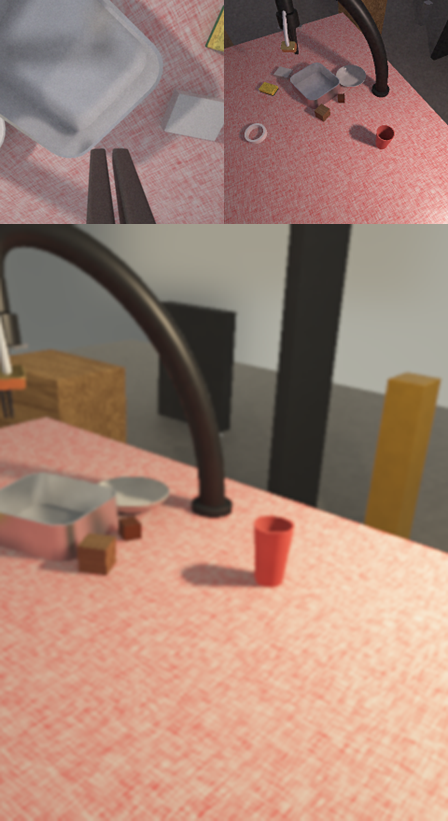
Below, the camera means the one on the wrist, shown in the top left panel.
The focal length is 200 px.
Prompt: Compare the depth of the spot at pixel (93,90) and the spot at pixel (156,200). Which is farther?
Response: The spot at pixel (156,200)

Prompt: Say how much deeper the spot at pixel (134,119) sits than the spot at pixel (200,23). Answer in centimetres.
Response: About 5.7 centimeters

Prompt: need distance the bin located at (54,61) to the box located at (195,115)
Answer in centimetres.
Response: About 23.4 centimeters

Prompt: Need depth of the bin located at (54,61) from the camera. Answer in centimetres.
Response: About 29.3 centimeters

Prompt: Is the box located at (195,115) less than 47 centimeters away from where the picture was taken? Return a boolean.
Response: True

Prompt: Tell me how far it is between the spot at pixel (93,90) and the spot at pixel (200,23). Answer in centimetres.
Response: About 17.8 centimeters

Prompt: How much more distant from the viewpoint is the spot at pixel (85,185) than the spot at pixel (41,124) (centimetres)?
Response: About 10.4 centimeters

